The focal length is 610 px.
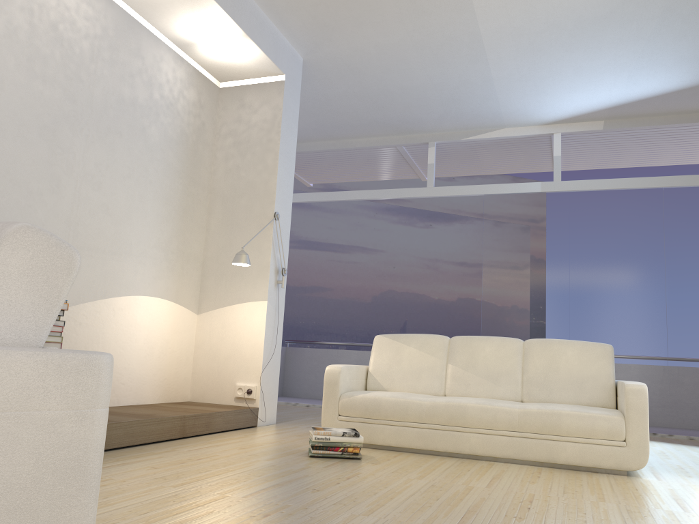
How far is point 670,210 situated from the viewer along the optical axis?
22.2 ft

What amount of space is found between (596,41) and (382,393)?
12.2ft

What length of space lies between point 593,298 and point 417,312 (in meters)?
6.22

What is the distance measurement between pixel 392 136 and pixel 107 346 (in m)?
4.84

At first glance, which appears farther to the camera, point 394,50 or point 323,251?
point 323,251

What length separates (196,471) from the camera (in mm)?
3079

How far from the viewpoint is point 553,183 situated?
724 centimetres

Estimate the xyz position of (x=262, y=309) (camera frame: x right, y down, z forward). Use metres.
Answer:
(-0.77, 0.42, 5.37)

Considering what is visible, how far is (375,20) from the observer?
17.6 ft

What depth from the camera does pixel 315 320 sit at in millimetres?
12120

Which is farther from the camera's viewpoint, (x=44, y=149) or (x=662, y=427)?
(x=662, y=427)

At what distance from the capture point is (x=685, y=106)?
21.9 feet

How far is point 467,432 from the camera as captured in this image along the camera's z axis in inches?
159

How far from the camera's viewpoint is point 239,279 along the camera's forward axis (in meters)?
5.50

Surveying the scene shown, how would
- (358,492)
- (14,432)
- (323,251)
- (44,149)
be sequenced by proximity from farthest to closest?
(323,251) > (44,149) > (358,492) > (14,432)

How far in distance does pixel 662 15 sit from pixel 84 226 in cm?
488

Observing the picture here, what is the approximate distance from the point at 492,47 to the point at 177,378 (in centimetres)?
418

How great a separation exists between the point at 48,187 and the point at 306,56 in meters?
3.02

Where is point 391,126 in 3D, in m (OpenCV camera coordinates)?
(0.53, -1.72, 7.70)

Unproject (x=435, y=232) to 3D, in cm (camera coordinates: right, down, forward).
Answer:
(190, -65, 1334)

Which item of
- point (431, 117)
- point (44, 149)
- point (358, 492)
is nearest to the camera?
point (358, 492)

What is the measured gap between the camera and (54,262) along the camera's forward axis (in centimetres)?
129

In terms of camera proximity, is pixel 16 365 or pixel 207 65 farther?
pixel 207 65
